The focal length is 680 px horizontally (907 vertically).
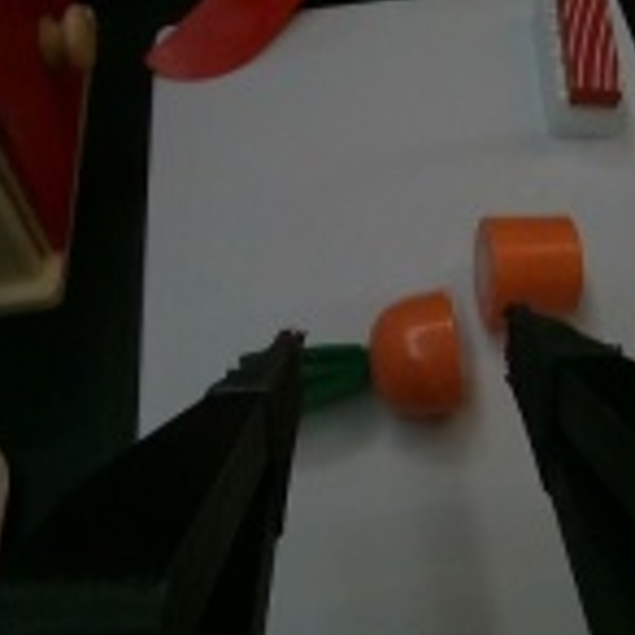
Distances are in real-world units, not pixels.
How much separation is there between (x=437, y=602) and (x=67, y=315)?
7.44 inches

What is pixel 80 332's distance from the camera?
32.0cm

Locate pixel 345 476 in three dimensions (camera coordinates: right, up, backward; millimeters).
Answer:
(12, -49, -285)

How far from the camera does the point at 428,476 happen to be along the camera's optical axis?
0.282 meters

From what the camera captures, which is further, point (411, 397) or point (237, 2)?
point (237, 2)

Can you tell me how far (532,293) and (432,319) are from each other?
0.149 ft

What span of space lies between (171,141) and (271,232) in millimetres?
70

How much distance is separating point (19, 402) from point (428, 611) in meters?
0.184

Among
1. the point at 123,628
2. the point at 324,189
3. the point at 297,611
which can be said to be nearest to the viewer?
the point at 123,628

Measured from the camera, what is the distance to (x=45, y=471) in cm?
29.6

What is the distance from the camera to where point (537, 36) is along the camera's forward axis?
36.5 cm

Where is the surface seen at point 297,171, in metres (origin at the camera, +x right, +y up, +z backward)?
(-0.009, 0.055, -0.345)

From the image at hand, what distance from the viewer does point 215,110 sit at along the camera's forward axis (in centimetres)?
36.5

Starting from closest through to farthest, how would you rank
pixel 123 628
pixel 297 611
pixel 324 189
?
pixel 123 628 → pixel 297 611 → pixel 324 189

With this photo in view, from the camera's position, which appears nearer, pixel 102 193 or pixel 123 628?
pixel 123 628

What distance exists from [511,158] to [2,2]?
23.5 centimetres

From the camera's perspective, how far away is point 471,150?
1.127ft

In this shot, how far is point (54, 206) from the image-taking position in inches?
12.70

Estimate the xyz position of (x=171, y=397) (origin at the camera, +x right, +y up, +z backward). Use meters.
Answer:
(-0.062, -0.025, -0.304)

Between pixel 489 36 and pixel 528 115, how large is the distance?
0.158ft

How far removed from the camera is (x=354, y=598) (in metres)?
0.267

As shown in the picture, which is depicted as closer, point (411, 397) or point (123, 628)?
point (123, 628)

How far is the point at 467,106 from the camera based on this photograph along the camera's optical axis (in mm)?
355
